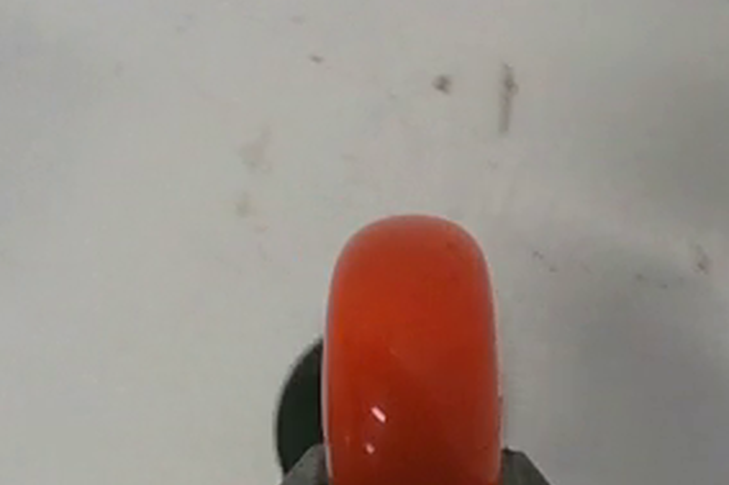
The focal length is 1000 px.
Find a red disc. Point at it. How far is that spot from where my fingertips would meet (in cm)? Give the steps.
Where the fingertips would meet: at (420, 469), depth: about 14.9 cm
Red disc: at (411, 370), depth: about 10.8 cm
Ahead = object depth - fingertip depth = 10.8 - 14.9 = -4.1 cm
Right of the fingertips: about -0.1 cm
Down from the fingertips: about -1.5 cm
Distance = sqrt(ahead^2 + right^2 + down^2) = sqrt((-4.1)^2 + (-0.1)^2 + (-1.5)^2) = 4.4 cm
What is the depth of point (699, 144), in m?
0.201
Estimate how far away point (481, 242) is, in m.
0.222
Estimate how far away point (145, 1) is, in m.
0.265
